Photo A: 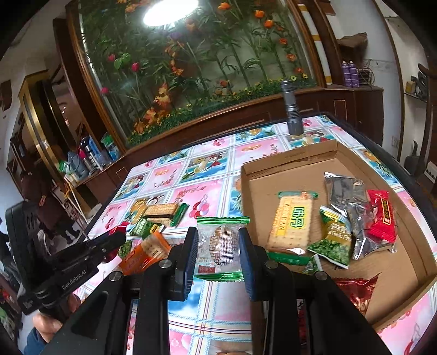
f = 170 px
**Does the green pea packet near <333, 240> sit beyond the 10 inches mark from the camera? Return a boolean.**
false

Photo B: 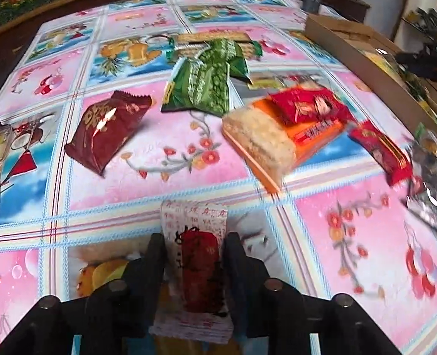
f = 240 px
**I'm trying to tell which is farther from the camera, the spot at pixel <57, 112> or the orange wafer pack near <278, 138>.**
The spot at pixel <57, 112> is the more distant one.

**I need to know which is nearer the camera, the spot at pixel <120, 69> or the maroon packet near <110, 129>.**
The closer one is the maroon packet near <110, 129>.

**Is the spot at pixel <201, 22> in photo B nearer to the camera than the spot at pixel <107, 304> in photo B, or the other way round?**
The nearer one is the spot at pixel <107, 304> in photo B.

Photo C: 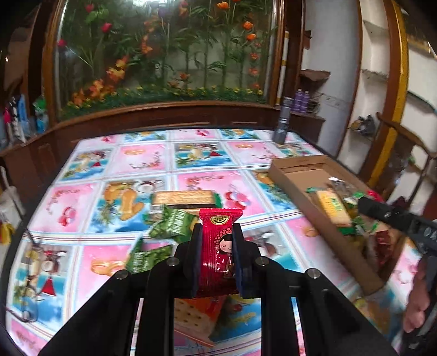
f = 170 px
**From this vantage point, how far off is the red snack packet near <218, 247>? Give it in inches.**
Close to 4 inches.

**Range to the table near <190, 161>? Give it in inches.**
The table near <190, 161> sits about 14 inches away.

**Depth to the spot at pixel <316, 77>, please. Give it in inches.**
The depth is 47 inches.

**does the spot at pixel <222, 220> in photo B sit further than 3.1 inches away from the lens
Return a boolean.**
true

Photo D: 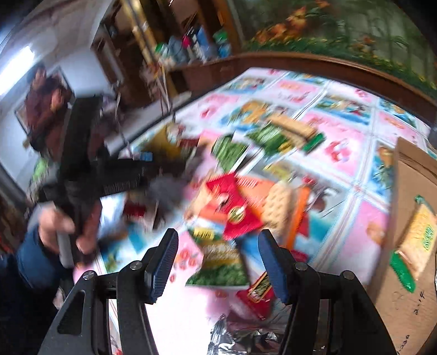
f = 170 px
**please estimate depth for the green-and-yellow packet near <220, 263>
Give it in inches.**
That's 5 inches.

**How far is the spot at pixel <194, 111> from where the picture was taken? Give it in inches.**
I'd say 16 inches.

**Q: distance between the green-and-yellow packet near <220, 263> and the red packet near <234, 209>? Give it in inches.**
Around 2 inches, point to point.

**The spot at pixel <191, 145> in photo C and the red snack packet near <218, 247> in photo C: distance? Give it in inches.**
Somewhere around 15 inches.

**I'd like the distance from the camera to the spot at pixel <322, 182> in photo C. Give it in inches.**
Roughly 14 inches.

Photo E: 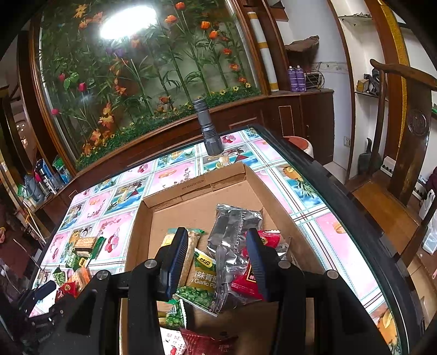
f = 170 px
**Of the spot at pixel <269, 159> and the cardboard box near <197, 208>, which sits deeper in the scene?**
I'd go with the spot at pixel <269, 159>.

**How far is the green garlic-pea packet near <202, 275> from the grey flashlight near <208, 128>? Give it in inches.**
The distance is about 14 inches.

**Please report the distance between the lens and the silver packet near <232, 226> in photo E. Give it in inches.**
Roughly 8 inches.

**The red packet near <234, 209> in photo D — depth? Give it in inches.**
The red packet near <234, 209> in photo D sits about 6 inches away.

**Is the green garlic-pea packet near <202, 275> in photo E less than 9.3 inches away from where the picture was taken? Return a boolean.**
true

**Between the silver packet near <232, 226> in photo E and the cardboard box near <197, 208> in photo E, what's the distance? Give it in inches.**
approx 4 inches

